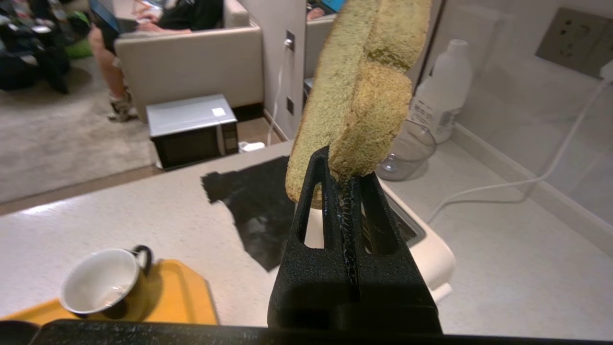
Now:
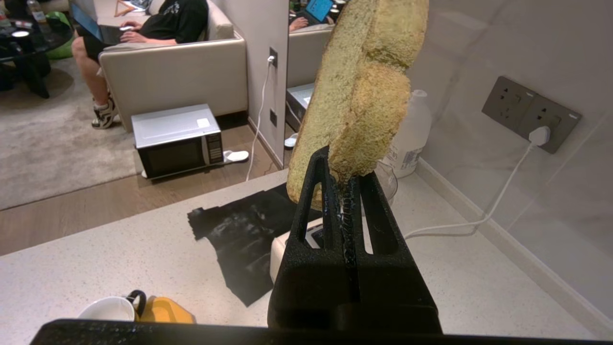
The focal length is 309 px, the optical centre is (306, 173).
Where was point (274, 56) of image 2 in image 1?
[291, 39]
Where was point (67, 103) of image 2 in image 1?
[85, 98]
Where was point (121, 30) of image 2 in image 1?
[138, 23]
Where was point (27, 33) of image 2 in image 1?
[47, 30]
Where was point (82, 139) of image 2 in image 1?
[98, 131]
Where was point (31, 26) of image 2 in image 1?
[52, 24]
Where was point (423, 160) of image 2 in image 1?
[460, 125]
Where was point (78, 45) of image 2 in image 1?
[96, 37]
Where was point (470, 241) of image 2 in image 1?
[521, 209]
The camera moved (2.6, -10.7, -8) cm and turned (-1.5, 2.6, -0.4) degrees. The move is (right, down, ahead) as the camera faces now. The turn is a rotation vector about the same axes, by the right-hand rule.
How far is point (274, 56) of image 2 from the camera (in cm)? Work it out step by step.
Same point in image 1: (291, 39)
Lens distortion: small
With the camera's turn undone = (291, 39) rotated by (1.5, -2.6, 0.4) degrees = (278, 29)
Shift in y = 29 - 56 = -27 px
Pixels from centre = 29 - 173 = -144 px
Depth = (focal length · move down - pixels from centre · move ahead) / shift = (309 · (-10.7) - (-144) · (-8)) / (-27) = (-3306.3 - 1152) / (-27) = -4458.3 / (-27) = 165.1 cm
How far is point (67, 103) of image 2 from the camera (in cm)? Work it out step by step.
Same point in image 1: (85, 98)
Lens distortion: small
With the camera's turn undone = (85, 98) rotated by (1.5, -2.6, 0.4) degrees = (62, 85)
Shift in y = 85 - 103 = -18 px
Pixels from centre = 85 - 173 = -88 px
Depth = (focal length · move down - pixels from centre · move ahead) / shift = (309 · (-10.7) - (-88) · (-8)) / (-18) = (-3306.3 - 704) / (-18) = -4010.3 / (-18) = 222.8 cm
